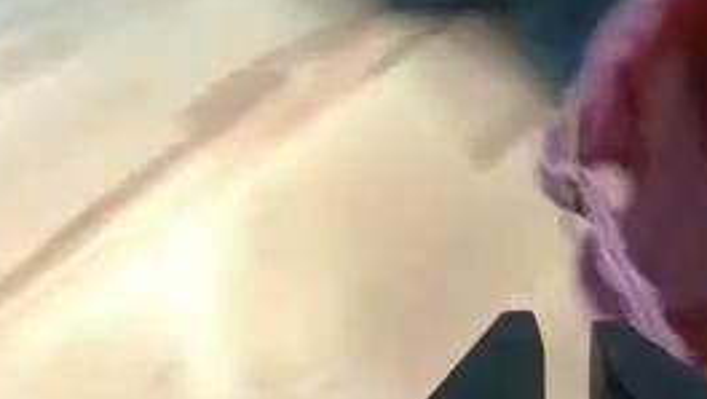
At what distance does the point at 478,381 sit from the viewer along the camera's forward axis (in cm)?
8.4

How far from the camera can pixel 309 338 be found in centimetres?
24.3

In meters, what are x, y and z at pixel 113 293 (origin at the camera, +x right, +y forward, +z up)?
(-0.059, 0.229, -0.024)

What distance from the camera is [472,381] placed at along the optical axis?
0.084 metres

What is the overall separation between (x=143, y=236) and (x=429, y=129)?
89 millimetres

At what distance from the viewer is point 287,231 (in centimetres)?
24.6

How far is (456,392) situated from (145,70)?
0.592 feet

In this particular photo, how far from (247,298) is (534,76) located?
0.119 m

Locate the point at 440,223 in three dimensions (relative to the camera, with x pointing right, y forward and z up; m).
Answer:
(0.027, 0.262, -0.007)

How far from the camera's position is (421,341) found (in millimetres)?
253

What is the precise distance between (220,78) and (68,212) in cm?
5.4

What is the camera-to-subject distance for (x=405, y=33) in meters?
0.270

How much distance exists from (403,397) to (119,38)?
124 millimetres

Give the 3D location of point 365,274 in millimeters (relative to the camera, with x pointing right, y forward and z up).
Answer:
(4, 251, -22)

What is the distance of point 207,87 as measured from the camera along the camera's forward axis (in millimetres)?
247

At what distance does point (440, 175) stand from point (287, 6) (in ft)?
0.219

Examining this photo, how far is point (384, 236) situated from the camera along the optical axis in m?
0.255

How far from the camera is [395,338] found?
0.251 metres
